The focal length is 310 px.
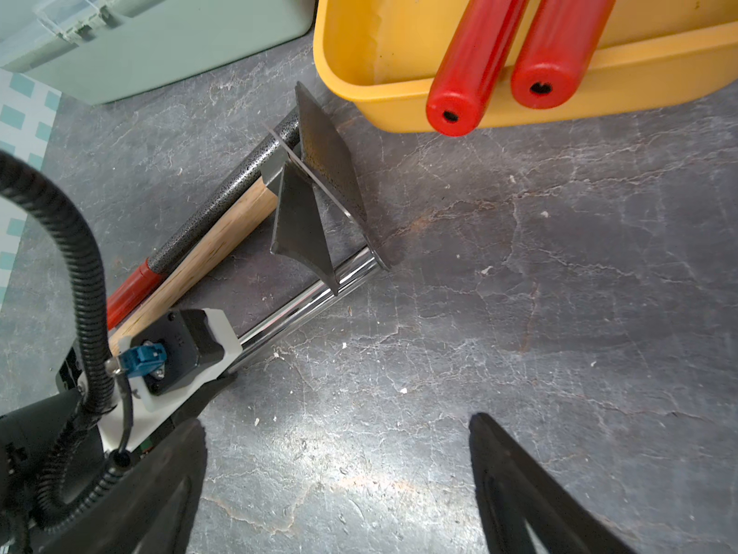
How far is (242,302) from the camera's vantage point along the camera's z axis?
28.4 cm

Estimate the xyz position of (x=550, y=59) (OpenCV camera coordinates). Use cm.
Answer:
(6.9, -7.9, 12.7)

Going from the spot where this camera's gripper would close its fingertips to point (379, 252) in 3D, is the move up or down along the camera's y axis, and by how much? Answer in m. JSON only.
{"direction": "up", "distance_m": 0.066}

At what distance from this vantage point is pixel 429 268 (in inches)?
9.06

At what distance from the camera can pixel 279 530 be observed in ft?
0.780

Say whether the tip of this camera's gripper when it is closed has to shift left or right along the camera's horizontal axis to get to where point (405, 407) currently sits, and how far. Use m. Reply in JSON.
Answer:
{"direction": "right", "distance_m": 0.035}

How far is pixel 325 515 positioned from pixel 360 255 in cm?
17.9

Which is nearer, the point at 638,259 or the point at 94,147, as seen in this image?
the point at 638,259

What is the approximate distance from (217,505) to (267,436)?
0.077m

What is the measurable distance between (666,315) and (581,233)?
0.183ft

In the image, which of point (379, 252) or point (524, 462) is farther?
point (379, 252)

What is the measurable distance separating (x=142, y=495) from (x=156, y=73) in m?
0.446

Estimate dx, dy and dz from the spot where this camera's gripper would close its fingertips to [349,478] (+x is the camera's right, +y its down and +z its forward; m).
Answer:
(-0.005, 0.087, 0.131)

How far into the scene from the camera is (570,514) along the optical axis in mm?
66

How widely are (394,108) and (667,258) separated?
17.1cm

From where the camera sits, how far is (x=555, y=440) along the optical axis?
193mm

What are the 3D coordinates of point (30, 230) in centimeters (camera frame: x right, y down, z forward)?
(-57.2, -7.2, 45.6)

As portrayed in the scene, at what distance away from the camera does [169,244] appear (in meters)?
0.296

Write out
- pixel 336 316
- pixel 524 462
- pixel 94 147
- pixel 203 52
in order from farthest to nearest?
pixel 94 147 → pixel 203 52 → pixel 336 316 → pixel 524 462

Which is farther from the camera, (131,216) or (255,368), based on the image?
(131,216)

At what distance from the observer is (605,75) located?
0.157 m

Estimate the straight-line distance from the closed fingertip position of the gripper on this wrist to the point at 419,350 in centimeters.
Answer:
13.5

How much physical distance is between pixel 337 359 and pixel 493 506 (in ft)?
0.539

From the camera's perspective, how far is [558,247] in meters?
0.206

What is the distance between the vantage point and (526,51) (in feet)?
0.431

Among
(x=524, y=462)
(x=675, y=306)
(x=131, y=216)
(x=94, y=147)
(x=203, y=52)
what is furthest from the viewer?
(x=94, y=147)

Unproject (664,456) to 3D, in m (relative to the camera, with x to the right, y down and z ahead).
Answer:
(0.148, 0.085, 0.178)
